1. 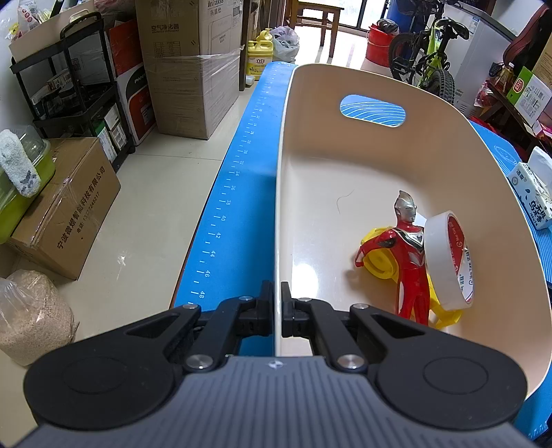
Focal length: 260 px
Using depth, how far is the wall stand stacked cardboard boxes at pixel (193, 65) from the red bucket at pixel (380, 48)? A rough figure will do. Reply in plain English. Roughly 168 centimetres in a straight line.
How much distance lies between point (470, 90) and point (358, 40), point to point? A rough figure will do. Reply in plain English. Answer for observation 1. About 163 centimetres.
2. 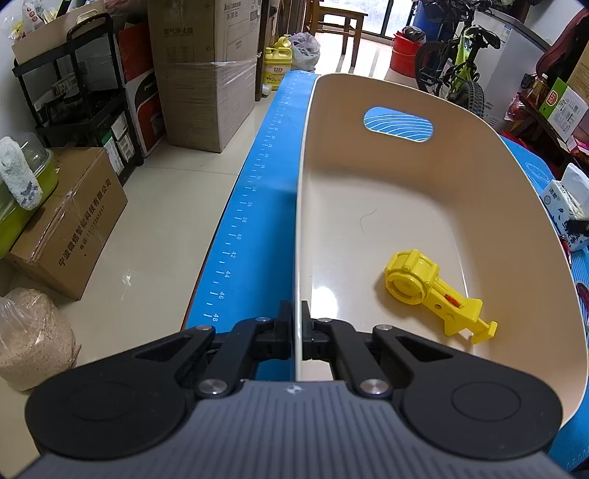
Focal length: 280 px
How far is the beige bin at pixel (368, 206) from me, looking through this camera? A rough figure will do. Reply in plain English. About 29 centimetres.
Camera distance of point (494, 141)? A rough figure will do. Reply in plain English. Close to 22 centimetres.
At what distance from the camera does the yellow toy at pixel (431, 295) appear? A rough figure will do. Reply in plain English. The yellow toy at pixel (431, 295) sits about 20 centimetres away.
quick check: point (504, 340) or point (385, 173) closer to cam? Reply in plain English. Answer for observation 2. Point (504, 340), I think.
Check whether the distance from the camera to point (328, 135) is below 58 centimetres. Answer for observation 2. Yes
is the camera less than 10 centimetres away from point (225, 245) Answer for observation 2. No
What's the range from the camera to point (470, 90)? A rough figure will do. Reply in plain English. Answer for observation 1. Approximately 103 centimetres.
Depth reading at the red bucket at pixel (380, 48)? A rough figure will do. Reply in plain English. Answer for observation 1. Around 159 centimetres.
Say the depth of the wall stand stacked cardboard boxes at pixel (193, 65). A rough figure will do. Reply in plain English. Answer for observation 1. Its depth is about 70 centimetres.
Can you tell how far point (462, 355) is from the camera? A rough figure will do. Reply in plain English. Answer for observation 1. 5 centimetres or so.
